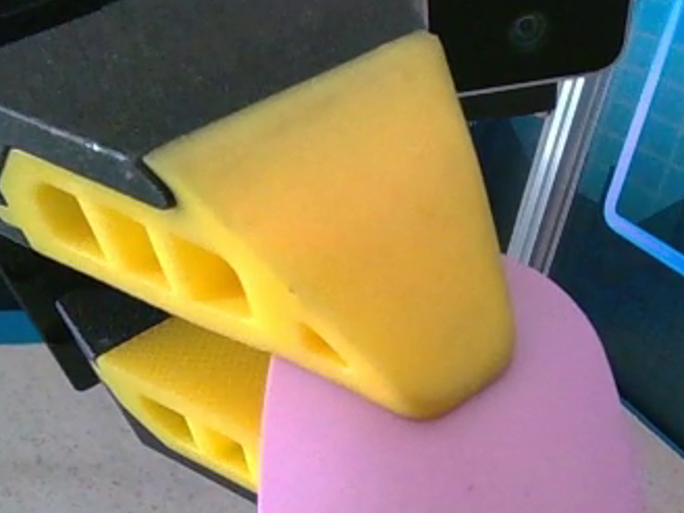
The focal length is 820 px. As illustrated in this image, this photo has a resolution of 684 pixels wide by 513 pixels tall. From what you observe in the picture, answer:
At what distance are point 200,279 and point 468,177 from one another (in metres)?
0.031

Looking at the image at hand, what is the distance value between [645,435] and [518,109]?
2.120 ft

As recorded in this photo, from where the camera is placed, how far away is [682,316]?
0.765m

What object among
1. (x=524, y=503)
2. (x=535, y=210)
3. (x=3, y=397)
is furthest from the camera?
(x=535, y=210)

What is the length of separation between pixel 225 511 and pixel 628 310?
488 millimetres

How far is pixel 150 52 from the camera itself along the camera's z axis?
9.4 centimetres

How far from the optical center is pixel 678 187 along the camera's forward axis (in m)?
0.779

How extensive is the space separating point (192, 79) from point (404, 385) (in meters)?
0.039

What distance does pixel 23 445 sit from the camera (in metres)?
0.588

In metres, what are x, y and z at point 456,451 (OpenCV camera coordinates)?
(0.012, 0.020, 0.083)

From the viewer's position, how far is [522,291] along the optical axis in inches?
3.80

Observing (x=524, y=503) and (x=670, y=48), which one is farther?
(x=670, y=48)

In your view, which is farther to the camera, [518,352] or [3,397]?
[3,397]

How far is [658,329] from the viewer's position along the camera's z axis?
2.611 ft

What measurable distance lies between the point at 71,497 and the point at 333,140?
522mm

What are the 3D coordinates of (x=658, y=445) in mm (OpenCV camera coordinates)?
(298, 178, 731)

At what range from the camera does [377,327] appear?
8.2 centimetres

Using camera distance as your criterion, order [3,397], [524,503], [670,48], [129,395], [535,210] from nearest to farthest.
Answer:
1. [524,503]
2. [129,395]
3. [3,397]
4. [670,48]
5. [535,210]

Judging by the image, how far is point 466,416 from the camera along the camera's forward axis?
0.086 m

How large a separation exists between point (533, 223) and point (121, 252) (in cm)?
86.9

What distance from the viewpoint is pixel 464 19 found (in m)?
0.155

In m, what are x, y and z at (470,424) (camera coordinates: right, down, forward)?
(0.014, 0.018, 0.085)

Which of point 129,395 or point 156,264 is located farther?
point 129,395
